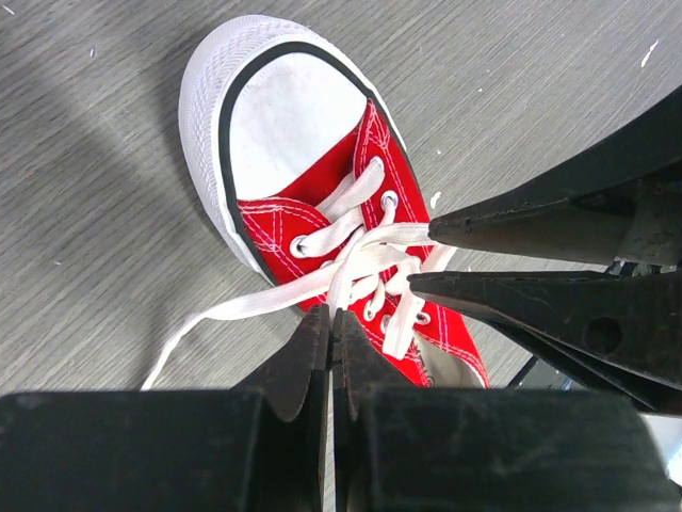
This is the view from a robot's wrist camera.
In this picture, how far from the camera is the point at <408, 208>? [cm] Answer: about 20.6 centimetres
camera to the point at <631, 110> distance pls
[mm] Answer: about 364 millimetres
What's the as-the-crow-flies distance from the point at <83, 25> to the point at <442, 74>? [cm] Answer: about 17.2 centimetres
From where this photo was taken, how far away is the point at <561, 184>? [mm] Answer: about 119 millimetres
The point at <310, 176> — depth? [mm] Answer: about 173 millimetres
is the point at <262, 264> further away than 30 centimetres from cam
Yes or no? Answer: no
